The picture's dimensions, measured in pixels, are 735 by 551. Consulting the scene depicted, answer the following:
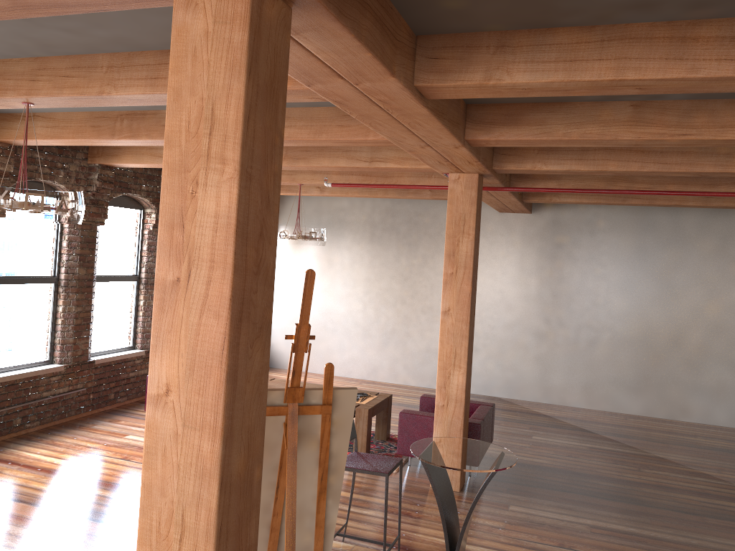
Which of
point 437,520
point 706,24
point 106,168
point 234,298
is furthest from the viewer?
point 106,168

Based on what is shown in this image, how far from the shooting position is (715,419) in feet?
31.3

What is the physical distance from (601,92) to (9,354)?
6.73 metres

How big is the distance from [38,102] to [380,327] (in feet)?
25.6

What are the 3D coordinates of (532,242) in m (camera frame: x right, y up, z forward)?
(2.72, 0.07, 10.51)

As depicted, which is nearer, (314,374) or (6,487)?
(6,487)

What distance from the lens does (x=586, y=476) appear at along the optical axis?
681 centimetres

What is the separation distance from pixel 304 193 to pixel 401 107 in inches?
253

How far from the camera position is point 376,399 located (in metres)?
7.42

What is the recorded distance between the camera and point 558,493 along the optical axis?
6.26 m

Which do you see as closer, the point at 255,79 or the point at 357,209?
the point at 255,79

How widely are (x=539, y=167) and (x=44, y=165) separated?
535 centimetres

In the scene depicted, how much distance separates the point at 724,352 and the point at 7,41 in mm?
9863

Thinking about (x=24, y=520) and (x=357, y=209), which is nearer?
(x=24, y=520)

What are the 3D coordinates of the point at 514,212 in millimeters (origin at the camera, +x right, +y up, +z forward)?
(2411, 561, 10445)

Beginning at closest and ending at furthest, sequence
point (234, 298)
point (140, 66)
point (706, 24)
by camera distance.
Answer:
point (234, 298), point (706, 24), point (140, 66)

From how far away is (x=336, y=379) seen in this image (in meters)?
11.2

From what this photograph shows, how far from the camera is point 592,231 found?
10213mm

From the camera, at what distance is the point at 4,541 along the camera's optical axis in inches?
180

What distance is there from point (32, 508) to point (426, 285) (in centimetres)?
715

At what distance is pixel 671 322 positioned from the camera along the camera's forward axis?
9789 mm

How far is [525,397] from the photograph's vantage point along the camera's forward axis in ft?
34.3

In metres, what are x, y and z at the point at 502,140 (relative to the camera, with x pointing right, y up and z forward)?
(0.99, 0.78, 4.66)
